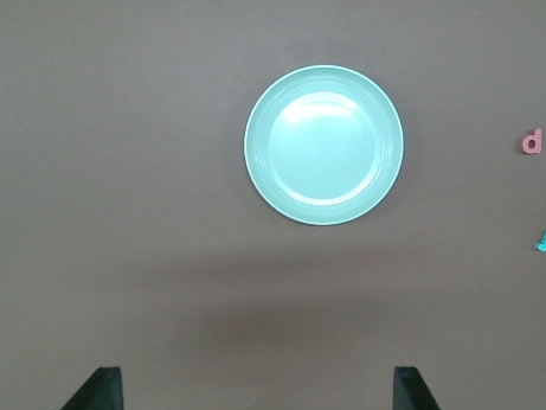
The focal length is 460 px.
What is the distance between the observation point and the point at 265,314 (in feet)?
2.031

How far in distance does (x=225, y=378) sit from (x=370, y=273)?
0.245m

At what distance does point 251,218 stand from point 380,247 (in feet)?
0.576

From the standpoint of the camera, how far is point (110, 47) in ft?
1.903

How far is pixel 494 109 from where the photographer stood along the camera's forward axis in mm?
585

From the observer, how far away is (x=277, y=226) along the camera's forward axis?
23.83 inches

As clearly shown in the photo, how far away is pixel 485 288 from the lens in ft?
2.011

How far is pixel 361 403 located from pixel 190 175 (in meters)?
0.391

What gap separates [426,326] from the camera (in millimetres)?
619

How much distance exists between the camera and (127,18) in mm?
576

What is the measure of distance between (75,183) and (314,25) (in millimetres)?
367

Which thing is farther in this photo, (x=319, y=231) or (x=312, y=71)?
(x=319, y=231)

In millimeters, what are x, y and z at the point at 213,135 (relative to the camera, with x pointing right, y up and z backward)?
(-76, 89, -592)

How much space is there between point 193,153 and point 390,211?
0.268 meters

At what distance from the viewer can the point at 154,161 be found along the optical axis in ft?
1.957

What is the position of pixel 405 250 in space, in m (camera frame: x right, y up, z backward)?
(0.177, -0.061, -0.608)

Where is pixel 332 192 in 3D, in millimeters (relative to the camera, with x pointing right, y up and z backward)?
(77, 16, -594)

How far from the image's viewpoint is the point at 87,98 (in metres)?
0.588

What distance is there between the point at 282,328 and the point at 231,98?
1.022 feet

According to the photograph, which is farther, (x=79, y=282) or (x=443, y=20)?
(x=79, y=282)

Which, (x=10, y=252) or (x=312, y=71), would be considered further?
(x=10, y=252)
